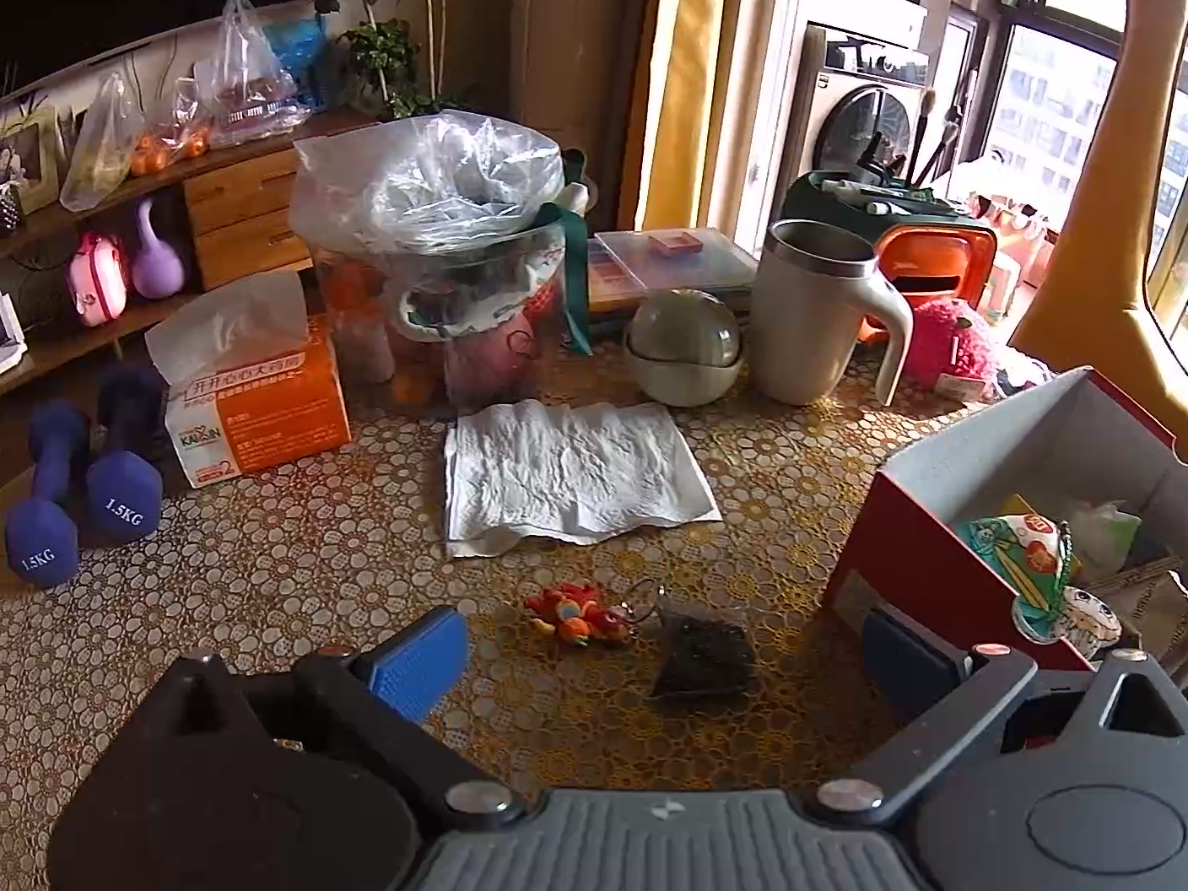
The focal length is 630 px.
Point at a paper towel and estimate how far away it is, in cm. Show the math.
Location: (589, 474)
Opposite edges: (446, 485), (692, 456)
Size in the image = sqrt((692 - 446)^2 + (485 - 456)^2) = 248 px
Actual size: about 16.8 cm
Distance from the camera = focal length * actual size / size in the image = 630 * 16.8 / 248 = 42.7 cm
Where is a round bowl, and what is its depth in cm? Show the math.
Location: (673, 383)
Opposite edges: (630, 369), (732, 385)
Size in the image = sqrt((732 - 630)^2 + (385 - 369)^2) = 103 px
Actual size: about 7.6 cm
Distance from the camera = focal length * actual size / size in the image = 630 * 7.6 / 103 = 46.5 cm
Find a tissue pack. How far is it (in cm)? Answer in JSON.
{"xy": [275, 410], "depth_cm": 36.2}
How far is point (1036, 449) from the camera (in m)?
0.44
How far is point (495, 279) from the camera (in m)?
0.42
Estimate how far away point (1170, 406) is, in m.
0.75
